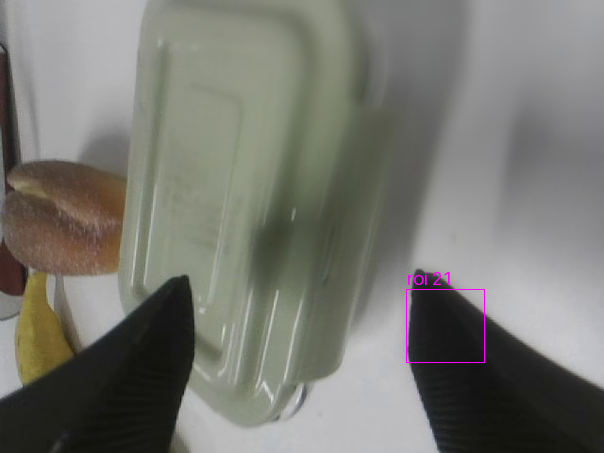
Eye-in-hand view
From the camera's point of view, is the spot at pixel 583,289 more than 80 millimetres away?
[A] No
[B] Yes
[B]
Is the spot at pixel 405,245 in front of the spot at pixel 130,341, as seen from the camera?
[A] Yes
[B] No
[B]
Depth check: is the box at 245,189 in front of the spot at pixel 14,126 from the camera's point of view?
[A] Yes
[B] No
[A]
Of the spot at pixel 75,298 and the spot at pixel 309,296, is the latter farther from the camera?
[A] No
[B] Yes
[A]
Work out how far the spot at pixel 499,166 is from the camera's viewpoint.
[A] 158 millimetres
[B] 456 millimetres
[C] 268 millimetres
[A]
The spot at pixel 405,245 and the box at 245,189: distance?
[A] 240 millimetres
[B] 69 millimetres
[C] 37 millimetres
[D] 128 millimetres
[B]
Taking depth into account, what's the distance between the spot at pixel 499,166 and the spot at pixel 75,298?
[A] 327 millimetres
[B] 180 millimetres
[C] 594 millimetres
[A]
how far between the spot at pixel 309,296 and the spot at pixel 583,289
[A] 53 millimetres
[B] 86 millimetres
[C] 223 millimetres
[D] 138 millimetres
[B]
